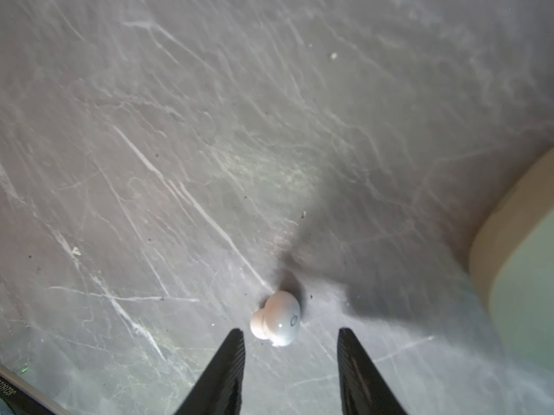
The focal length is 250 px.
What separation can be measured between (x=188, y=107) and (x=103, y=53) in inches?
1.78

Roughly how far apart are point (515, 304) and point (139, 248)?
0.516ft

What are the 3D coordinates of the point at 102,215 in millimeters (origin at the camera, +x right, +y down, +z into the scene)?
(-96, 4, 144)

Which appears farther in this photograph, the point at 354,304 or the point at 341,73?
the point at 354,304

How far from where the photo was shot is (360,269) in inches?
3.80

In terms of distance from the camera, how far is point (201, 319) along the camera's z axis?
14.1cm

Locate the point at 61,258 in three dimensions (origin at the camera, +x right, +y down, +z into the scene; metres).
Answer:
(-0.142, 0.031, 0.174)

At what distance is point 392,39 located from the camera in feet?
0.228

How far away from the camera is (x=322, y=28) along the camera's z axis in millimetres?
75

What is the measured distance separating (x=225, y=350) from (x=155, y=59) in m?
0.105

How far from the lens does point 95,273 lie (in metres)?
0.165

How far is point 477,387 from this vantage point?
0.094m

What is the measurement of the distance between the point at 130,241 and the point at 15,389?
295 millimetres

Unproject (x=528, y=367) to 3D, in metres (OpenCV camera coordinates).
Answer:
(0.090, 0.053, 0.085)

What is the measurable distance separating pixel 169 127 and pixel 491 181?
0.392ft

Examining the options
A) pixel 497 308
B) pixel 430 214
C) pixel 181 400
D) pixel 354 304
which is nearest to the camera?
pixel 497 308

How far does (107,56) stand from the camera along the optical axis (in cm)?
10.9

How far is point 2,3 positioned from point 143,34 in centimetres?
8.4

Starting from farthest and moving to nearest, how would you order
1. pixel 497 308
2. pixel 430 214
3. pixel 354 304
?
pixel 354 304
pixel 430 214
pixel 497 308

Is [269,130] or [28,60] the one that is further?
[28,60]

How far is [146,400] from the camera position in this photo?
194mm

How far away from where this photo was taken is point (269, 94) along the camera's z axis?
0.289ft

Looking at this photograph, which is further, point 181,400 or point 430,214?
point 181,400
